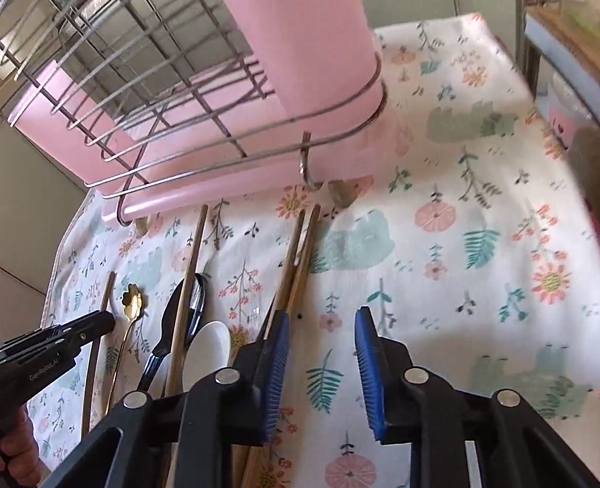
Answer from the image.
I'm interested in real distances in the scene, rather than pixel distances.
I'm wondering how far the point at [556, 63] is from the point at [253, 179]. A rough figure will do.
=> about 32 centimeters
What is the distance between the camera and the point at [311, 47]? A rough figure will do.
=> about 11 centimeters
Work out how far the point at [278, 275] is from the camera's viewpoint. A rough figure will do.
=> about 18 centimeters
distance camera the point at [530, 250]
A rough figure will do.
=> about 12 centimeters
what is distance of the point at [541, 402] to the camera
A rough figure will do.
=> about 9 centimeters
